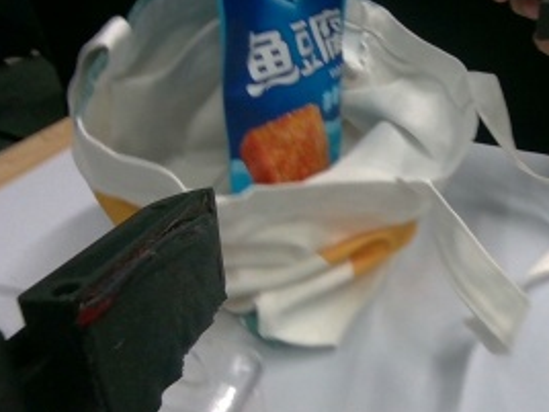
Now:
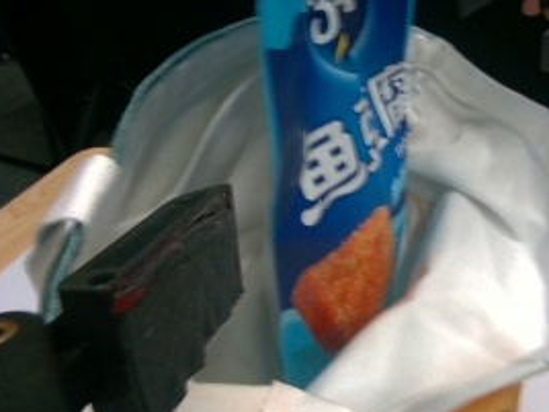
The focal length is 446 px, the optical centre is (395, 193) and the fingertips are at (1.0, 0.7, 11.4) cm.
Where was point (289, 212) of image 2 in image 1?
[236, 80]
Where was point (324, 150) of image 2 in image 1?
[267, 49]
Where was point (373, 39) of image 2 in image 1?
out of view
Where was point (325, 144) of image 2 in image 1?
[268, 45]
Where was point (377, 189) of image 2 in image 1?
[309, 90]
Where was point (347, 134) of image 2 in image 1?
[284, 42]
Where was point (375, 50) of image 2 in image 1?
out of view
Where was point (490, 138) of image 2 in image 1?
[418, 85]
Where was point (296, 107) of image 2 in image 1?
[243, 12]
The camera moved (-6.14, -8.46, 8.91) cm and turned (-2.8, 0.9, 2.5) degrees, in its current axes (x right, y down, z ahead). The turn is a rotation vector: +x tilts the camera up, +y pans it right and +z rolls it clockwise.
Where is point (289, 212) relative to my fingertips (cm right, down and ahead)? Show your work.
In image 1: (236, 80)
Lens distortion: small
Corrected for the turn = (236, 80) rotated by (2.8, -0.9, -2.5) degrees = (220, 63)
Disparity in y = 63 - 212 = -149 px
Pixels from centre = 63 - 193 = -130 px
Depth = (focal length * move down - pixels from centre * move ahead) / disparity = (446 * (-8.46) - (-130) * 8.91) / (-149) = (-3773.16 - (-1158.3)) / (-149) = -2614.86 / (-149) = 17.5 cm
Right of the camera = (x - centre x) * depth / focal length = (289 - 395) * 17.5 / 446 = -4.2 cm
Down from the camera = (y - centre y) * depth / focal length = (212 - 193) * 17.5 / 446 = 0.7 cm
From the fingertips = (right, down, depth) - fingertips = (-4.2, 0.7, 17.5) - (1.0, 0.7, 11.4) = (-5.2, 0.0, 6.1) cm
Between the fingers? no
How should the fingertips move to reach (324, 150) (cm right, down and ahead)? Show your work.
In image 1: (267, 49)
Lens distortion: small
Corrected for the turn = (267, 49) rotated by (2.8, -0.9, -2.5) degrees = (250, 30)
Disparity in y = 30 - 150 = -120 px
Pixels from centre = 30 - 193 = -163 px
Depth = (focal length * move down - pixels from centre * move ahead) / disparity = (446 * (-8.46) - (-163) * 8.91) / (-120) = (-3773.16 - (-1452.33)) / (-120) = -2320.83 / (-120) = 19.3 cm
Right of the camera = (x - centre x) * depth / focal length = (324 - 395) * 19.3 / 446 = -3.1 cm
Down from the camera = (y - centre y) * depth / focal length = (150 - 193) * 19.3 / 446 = -1.9 cm
From the fingertips = (right, down, depth) - fingertips = (-3.1, -1.9, 19.3) - (1.0, 0.7, 11.4) = (-4.1, -2.6, 7.9) cm
Between the fingers? no
